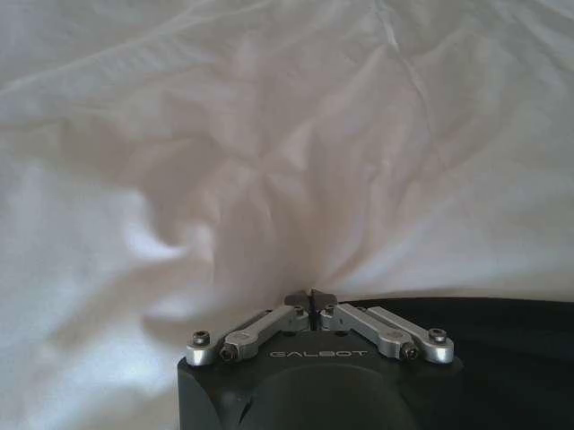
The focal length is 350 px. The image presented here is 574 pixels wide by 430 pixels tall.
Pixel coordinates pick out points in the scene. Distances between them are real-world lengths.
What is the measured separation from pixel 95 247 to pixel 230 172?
0.099 metres

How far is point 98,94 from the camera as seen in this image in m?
0.270

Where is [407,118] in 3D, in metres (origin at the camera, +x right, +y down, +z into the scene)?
(0.120, -0.101, 0.354)

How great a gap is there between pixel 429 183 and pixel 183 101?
0.213m

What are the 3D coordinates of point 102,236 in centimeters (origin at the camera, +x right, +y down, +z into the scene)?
(-9.7, 0.9, 18.4)

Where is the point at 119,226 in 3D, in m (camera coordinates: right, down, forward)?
(-0.091, 0.004, 0.191)

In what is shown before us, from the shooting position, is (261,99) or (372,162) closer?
(372,162)

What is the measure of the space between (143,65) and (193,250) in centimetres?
21.4

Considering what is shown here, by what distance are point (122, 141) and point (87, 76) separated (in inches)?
3.50

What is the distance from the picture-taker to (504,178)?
315mm

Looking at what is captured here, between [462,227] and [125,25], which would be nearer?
[462,227]

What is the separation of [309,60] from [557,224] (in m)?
0.299

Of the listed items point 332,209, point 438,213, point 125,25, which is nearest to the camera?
point 332,209

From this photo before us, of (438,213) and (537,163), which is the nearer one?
(438,213)

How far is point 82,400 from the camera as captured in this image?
14.0cm

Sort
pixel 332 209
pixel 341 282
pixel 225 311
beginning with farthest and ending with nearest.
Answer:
pixel 332 209 → pixel 341 282 → pixel 225 311

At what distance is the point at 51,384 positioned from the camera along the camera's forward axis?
14.3 cm

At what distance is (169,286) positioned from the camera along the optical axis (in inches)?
6.76

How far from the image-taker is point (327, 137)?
0.299 meters

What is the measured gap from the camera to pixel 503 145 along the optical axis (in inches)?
14.05

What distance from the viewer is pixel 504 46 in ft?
2.050

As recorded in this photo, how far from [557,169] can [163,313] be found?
382 mm

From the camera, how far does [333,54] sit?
43.9 cm
